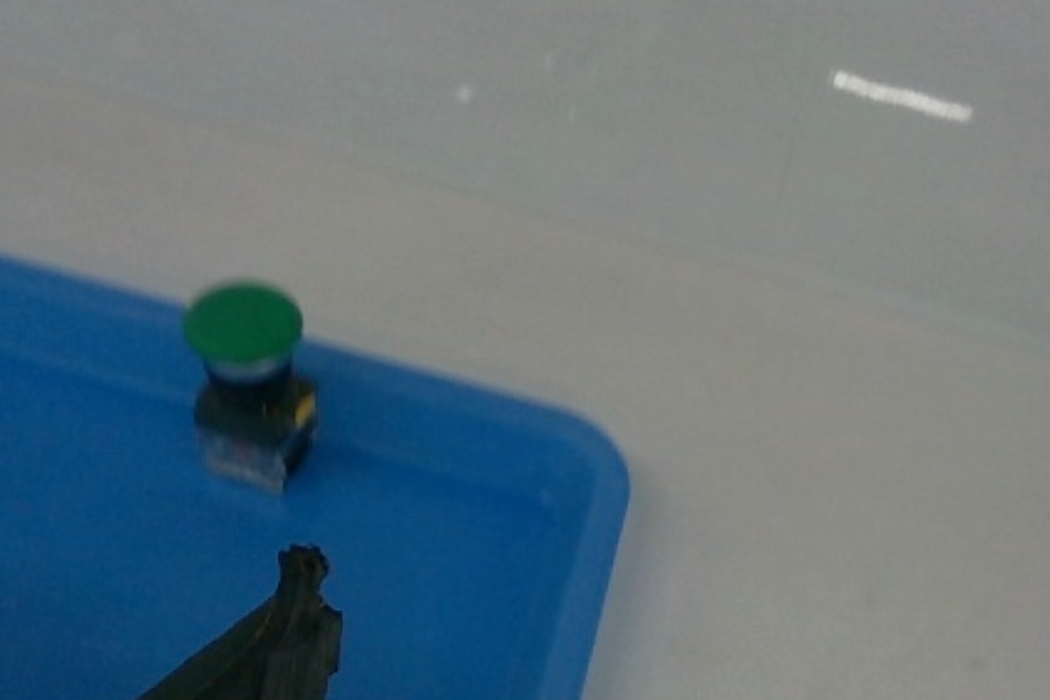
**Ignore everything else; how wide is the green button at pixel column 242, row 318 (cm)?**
About 3.7 cm.

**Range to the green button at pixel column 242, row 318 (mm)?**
Close to 329 mm.

